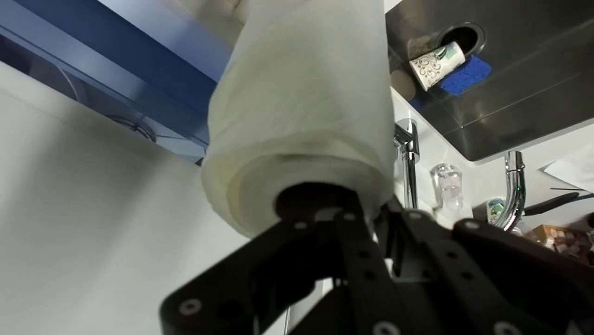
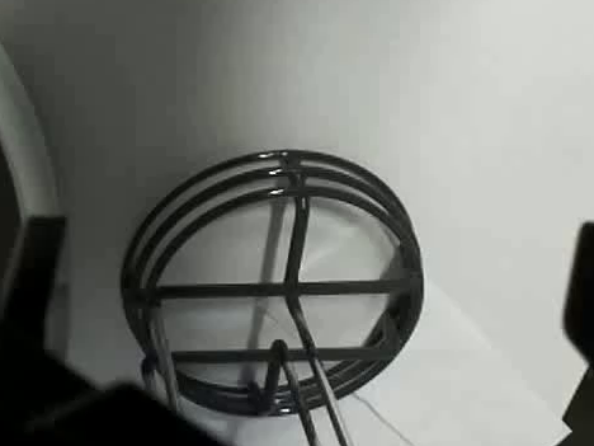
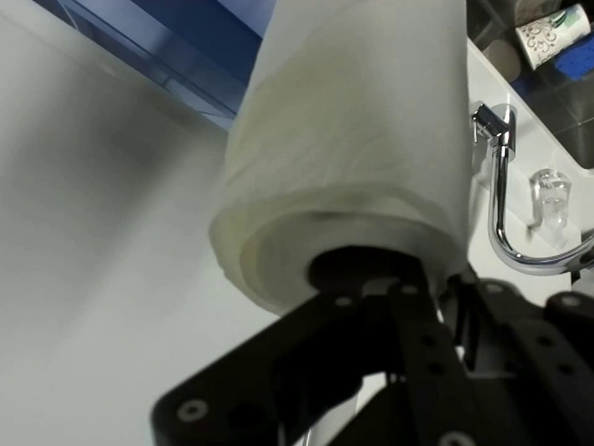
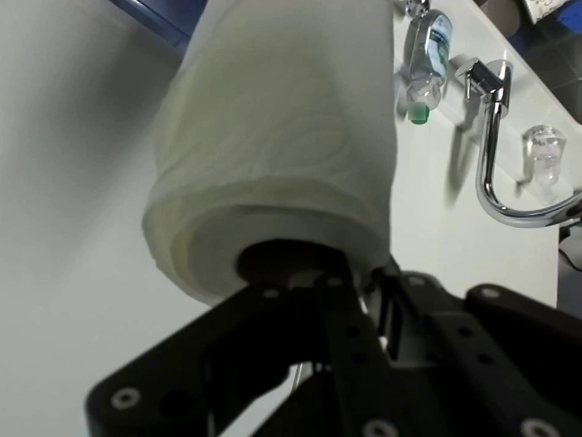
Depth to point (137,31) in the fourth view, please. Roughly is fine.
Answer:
60 centimeters
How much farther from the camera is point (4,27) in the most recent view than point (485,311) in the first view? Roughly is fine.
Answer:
42 centimeters
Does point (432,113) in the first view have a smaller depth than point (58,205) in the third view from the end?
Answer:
no
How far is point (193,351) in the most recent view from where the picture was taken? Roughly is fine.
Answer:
10 centimeters
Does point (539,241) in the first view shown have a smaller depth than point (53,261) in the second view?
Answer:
no
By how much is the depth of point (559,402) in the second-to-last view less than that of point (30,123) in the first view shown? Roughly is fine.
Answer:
36 centimeters
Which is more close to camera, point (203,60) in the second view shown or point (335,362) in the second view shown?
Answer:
point (203,60) in the second view shown
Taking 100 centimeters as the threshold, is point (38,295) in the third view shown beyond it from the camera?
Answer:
no
